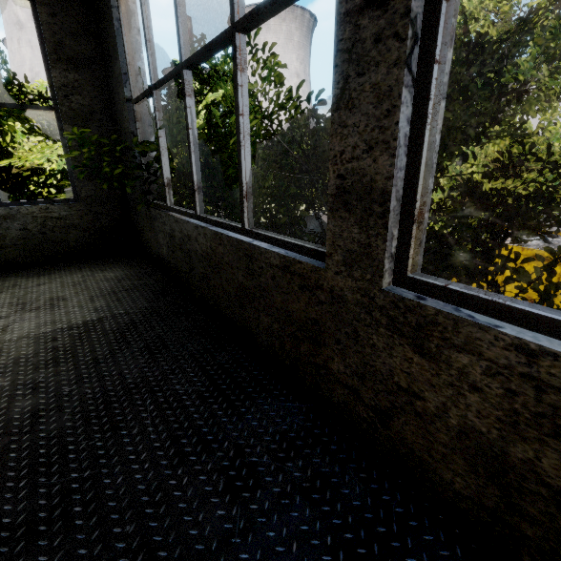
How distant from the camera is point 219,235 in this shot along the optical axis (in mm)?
2499

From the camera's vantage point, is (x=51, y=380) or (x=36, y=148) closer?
(x=51, y=380)

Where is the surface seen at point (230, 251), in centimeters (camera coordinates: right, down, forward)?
(-40, -23, 241)

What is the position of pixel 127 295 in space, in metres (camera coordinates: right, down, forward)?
(-1.81, 0.17, 3.61)

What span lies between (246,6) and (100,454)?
100480mm

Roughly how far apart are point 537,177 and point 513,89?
188cm

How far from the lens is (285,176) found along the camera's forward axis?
5846mm

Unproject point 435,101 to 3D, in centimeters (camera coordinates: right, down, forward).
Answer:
(55, -64, 107)

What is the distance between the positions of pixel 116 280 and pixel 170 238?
3.55ft

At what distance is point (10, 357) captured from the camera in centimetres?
246

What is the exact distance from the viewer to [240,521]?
4.35ft

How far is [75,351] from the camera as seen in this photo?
2.52m

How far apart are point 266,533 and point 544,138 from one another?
25.2 feet

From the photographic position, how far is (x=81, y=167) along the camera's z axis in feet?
12.7

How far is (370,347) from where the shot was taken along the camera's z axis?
4.73 ft

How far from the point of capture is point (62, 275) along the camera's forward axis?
4.30 metres

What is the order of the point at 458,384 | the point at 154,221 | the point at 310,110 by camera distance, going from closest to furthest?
the point at 458,384 → the point at 154,221 → the point at 310,110

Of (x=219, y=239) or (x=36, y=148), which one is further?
(x=36, y=148)

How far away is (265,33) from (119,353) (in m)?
97.2

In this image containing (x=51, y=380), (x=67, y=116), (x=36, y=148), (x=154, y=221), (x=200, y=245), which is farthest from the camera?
(x=36, y=148)

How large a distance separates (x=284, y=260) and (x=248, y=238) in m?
0.50

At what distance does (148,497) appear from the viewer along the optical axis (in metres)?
1.42

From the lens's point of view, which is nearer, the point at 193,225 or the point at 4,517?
the point at 4,517
